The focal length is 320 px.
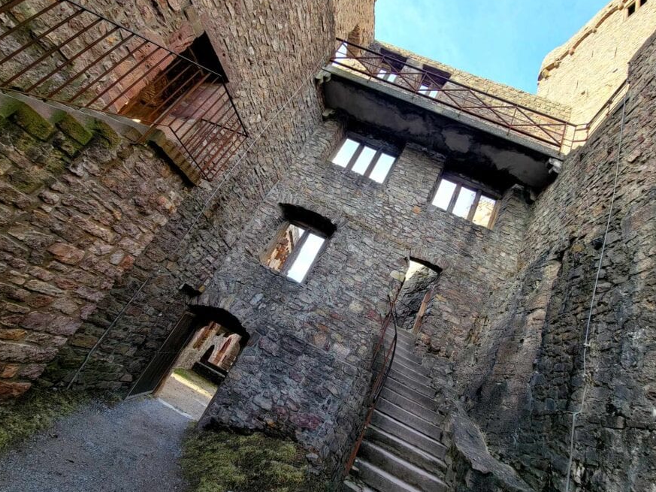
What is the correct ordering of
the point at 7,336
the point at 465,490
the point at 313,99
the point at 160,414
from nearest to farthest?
the point at 7,336
the point at 465,490
the point at 160,414
the point at 313,99

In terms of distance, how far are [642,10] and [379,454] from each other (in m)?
11.0

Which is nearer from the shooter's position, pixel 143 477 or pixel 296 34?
pixel 143 477

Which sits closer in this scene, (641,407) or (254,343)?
(641,407)

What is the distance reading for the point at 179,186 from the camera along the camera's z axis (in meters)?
3.87

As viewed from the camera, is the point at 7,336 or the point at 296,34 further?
the point at 296,34

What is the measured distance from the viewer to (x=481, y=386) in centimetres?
500

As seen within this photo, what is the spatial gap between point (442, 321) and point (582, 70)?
27.5 feet

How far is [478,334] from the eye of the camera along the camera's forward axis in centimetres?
599

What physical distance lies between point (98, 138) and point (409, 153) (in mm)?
6426

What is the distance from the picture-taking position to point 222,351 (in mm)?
17534

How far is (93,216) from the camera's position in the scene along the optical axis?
9.92 feet

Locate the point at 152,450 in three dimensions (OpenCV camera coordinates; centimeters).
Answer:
(-204, 240, 409)

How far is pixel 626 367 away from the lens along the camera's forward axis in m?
2.64

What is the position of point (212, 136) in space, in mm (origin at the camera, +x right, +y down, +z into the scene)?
(-1605, -1562, 4561)

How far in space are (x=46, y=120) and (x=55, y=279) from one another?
136 cm

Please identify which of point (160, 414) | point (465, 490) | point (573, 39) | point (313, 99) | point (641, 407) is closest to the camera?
point (641, 407)

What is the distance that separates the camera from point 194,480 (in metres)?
3.77

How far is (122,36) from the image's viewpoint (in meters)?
3.02

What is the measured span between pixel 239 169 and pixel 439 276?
4.49 meters

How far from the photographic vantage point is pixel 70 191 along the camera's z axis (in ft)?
9.08

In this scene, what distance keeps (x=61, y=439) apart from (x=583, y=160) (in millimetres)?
7975

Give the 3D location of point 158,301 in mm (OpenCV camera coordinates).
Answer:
(-2451, 790, 4922)
